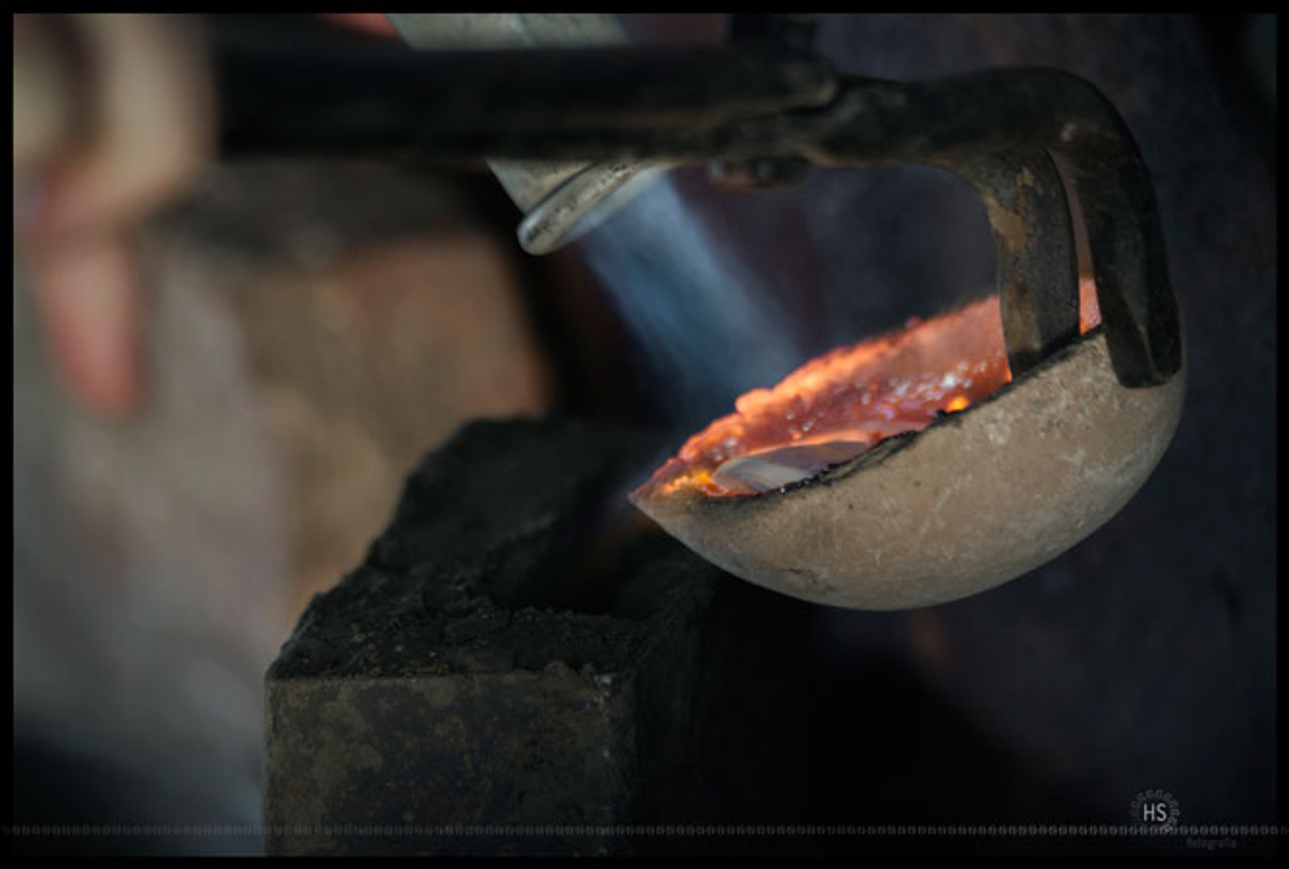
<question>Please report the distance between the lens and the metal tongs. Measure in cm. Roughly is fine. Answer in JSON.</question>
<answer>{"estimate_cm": 32}</answer>
